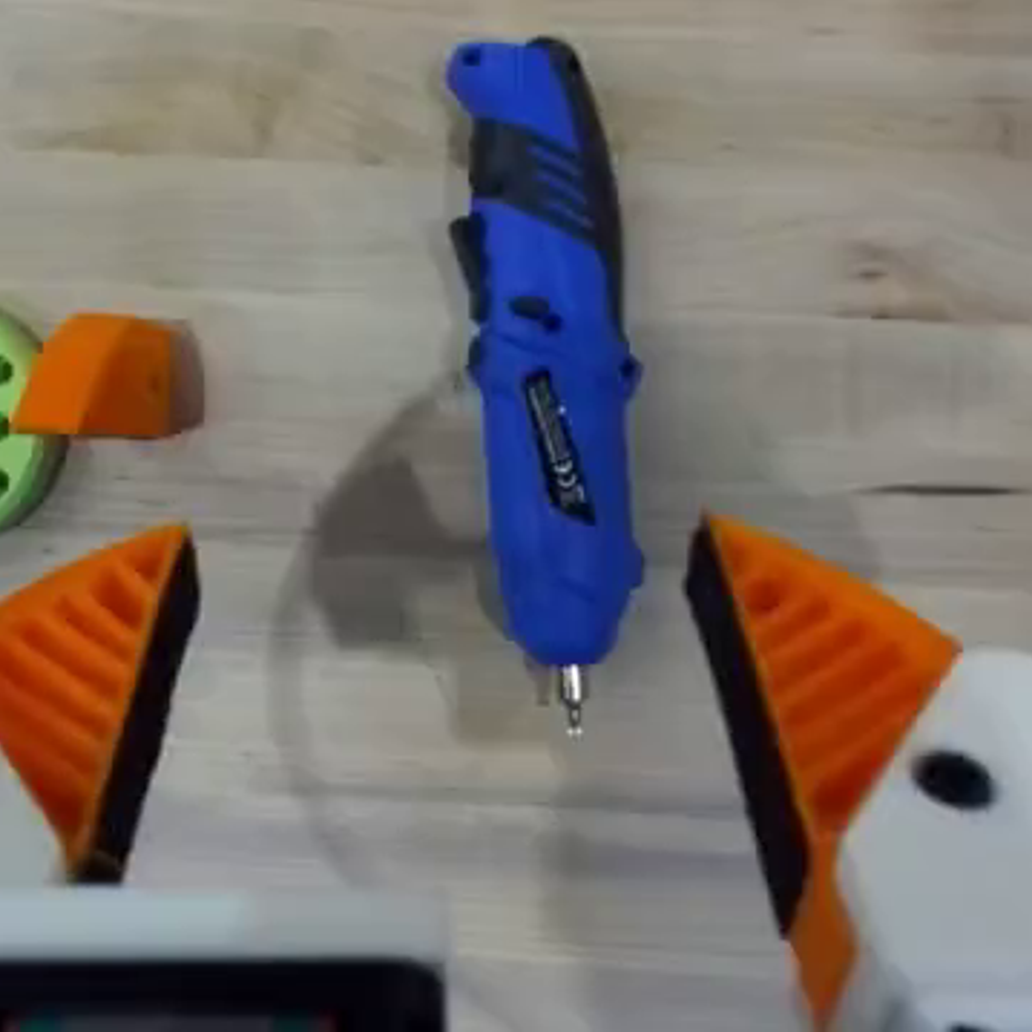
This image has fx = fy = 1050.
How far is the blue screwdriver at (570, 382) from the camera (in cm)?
35.2
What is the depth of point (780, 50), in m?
0.364
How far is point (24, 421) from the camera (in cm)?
29.3
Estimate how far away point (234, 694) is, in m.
0.383
